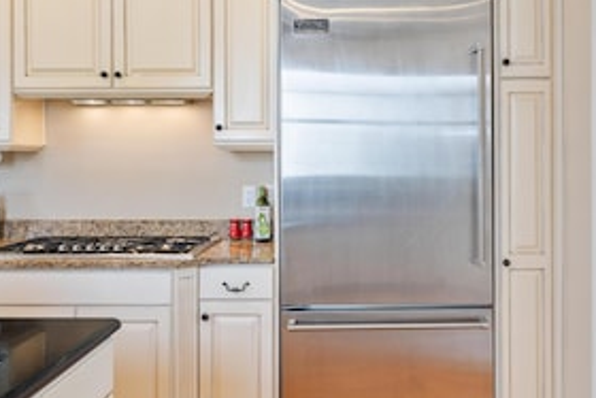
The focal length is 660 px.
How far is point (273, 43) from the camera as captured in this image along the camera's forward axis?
115 inches

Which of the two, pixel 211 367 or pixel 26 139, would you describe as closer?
pixel 211 367

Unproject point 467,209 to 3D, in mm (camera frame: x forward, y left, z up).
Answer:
(2709, -715, -46)

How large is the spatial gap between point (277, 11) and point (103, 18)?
0.91 metres

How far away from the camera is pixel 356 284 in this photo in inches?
111

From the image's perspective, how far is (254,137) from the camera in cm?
317

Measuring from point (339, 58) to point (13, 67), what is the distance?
159 cm

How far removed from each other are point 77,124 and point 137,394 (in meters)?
1.48

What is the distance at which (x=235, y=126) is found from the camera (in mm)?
3186

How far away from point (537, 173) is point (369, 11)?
986 mm

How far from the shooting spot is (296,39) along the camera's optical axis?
9.27ft

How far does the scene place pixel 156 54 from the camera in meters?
3.25

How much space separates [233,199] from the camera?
360cm

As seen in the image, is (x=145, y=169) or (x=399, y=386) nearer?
(x=399, y=386)

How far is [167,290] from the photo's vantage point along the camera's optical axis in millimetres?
2920

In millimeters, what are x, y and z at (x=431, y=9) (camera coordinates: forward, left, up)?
(2703, -562, 796)

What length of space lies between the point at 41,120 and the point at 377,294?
201 cm

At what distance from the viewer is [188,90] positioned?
324cm

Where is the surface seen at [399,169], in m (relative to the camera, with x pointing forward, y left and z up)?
(2.75, -0.43, 0.13)

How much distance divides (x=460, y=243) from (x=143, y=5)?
6.00 feet

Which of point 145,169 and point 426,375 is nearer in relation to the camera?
point 426,375
